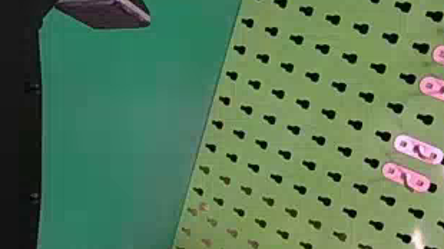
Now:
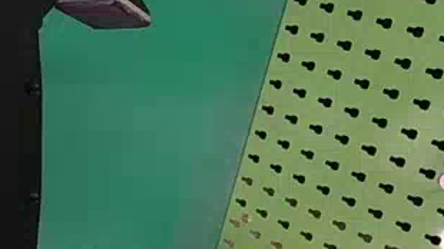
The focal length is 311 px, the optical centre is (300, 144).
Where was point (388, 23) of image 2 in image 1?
[337, 20]
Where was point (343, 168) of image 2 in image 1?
[294, 157]
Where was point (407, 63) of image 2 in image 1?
[353, 58]
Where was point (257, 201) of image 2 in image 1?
[213, 189]
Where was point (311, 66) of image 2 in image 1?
[265, 59]
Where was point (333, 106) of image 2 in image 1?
[285, 98]
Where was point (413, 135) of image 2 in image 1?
[358, 126]
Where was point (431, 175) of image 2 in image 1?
[375, 164]
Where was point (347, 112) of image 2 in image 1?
[298, 103]
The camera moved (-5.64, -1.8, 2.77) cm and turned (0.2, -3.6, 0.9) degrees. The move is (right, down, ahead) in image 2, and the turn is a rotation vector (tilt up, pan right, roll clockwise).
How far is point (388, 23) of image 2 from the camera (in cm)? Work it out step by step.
Match in image 1: (337, 20)
Lens distortion: small
With the camera's turn undone = (337, 20) rotated by (-0.2, 3.6, -0.9) degrees = (355, 19)
Parallax in x = 355 − 388 = -33 px
Pixels from centre = 355 − 300 = 55 px
Depth = (focal length × move right − pixels from centre × move ahead) ÷ parallax = (311 × (-5.64) − 55 × 2.77) ÷ (-33) = (-1754.04 − 152.35) ÷ (-33) = -1906.39 ÷ (-33) = 57.8 cm
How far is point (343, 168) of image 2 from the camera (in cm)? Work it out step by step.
Match in image 1: (294, 157)
Lens distortion: small
With the camera's turn undone = (294, 157) rotated by (-0.2, 3.6, -0.9) degrees = (314, 158)
Parallax in x = 314 − 343 = -29 px
Pixels from centre = 314 − 300 = 14 px
Depth = (focal length × move right − pixels from centre × move ahead) ÷ parallax = (311 × (-5.64) − 14 × 2.77) ÷ (-29) = (-1754.04 − 38.78) ÷ (-29) = -1792.82 ÷ (-29) = 61.8 cm
